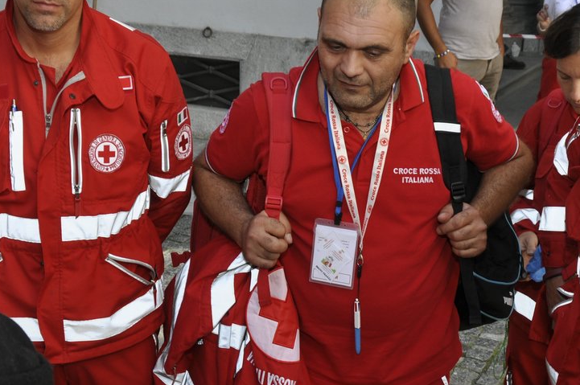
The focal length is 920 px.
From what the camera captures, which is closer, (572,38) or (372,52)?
(372,52)

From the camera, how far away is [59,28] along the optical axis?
10.3ft

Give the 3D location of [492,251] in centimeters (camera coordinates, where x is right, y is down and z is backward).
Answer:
(67, 20, -300)

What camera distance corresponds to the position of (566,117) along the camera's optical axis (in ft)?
11.6

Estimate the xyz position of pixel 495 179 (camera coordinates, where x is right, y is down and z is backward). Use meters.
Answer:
(0.68, -0.04, -3.04)

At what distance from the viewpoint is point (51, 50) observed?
3211mm

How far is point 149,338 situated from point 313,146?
3.37 feet

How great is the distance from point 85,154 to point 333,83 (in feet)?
2.92

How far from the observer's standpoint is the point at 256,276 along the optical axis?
300cm

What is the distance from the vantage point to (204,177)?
3180 mm

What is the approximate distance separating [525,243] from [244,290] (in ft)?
3.69

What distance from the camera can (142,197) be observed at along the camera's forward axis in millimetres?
3320

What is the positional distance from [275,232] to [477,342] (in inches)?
126

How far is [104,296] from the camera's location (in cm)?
322

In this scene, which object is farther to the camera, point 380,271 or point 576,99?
point 576,99

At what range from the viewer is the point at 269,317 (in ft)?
9.56

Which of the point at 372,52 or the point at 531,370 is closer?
the point at 372,52

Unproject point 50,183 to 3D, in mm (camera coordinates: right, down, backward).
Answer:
(-783, -24, -3105)

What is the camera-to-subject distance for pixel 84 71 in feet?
10.4

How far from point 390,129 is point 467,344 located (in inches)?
123

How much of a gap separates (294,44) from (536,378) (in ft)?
21.2
